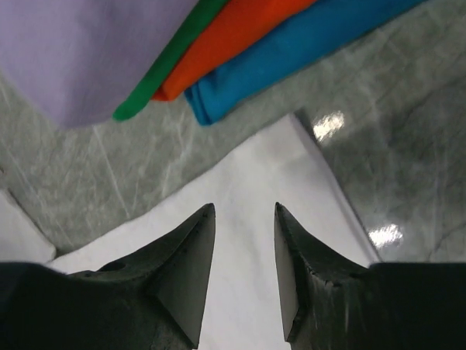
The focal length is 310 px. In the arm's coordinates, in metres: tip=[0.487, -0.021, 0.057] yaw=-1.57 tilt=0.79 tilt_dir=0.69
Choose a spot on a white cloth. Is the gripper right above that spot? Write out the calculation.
White cloth: pixel (277, 165)
Spot straight below the gripper: (281, 188)
Gap right in the picture ~ -0.002 m
Gap up in the picture ~ 0.014 m
Picture right, in the arm's axes = (cos(yaw), sin(yaw)) = (cos(-1.57), sin(-1.57)) = (0.001, -1.000)
Picture up, in the arm's axes = (-sin(yaw), cos(yaw)) = (1.000, 0.001)
Move = gap right * picture right + gap up * picture up = -0.002 * (0.001, -1.000) + 0.014 * (1.000, 0.001) = (0.014, 0.002) m
Goal = tip + move = (0.487, -0.021) + (0.014, 0.002) = (0.501, -0.019) m
Length of the move = sqrt(0.014**2 + 0.002**2) = 0.014 m
Lined up (within 0.02 m)? 0.014 < 0.02, so yes
